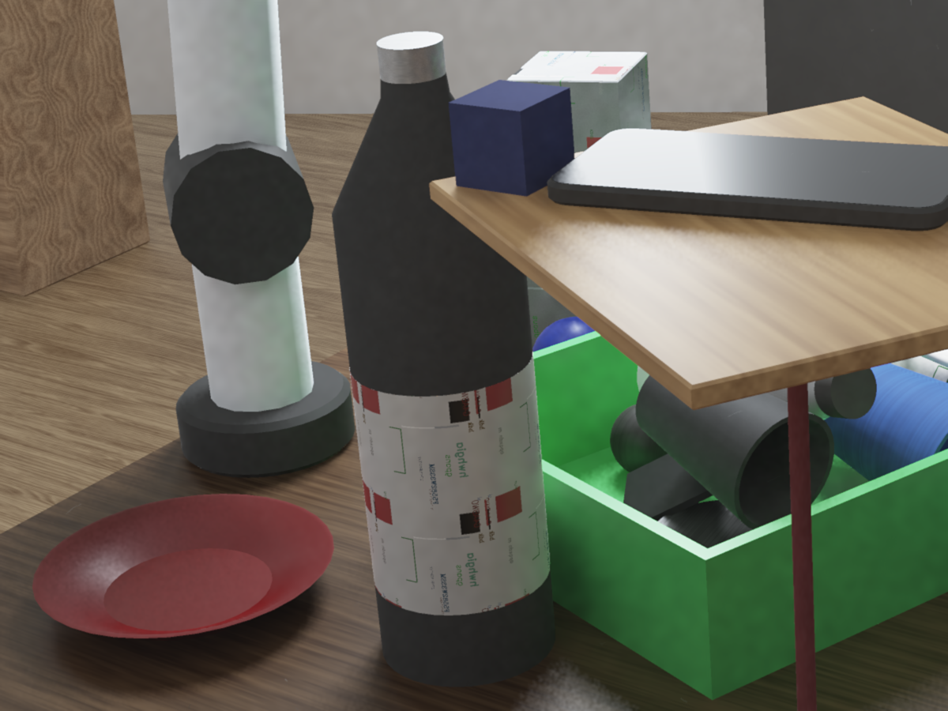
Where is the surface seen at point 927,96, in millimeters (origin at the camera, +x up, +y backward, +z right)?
(284, -2358, 498)

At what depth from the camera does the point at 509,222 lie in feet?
2.48

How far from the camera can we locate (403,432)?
3.273ft

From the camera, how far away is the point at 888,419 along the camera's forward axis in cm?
112.7

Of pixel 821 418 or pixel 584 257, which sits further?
pixel 821 418

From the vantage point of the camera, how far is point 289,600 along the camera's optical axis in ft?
3.60

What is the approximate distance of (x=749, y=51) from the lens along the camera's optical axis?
4.10 metres

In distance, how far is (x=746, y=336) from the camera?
2.107ft

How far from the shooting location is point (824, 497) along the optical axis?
1192mm

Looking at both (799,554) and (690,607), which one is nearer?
(799,554)

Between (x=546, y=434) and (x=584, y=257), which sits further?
(x=546, y=434)

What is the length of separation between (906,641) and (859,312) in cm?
43.5

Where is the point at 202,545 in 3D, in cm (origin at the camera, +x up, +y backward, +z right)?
(-10.6, -119.8, -15.1)

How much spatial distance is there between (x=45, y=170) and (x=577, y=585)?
2566mm

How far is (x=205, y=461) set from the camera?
1291mm

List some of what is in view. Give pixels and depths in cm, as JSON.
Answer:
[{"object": "phone", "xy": [761, 178], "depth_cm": 75.2}, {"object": "block", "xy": [511, 136], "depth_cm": 77.6}]

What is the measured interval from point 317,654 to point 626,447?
23.2cm

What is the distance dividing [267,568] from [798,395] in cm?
47.8
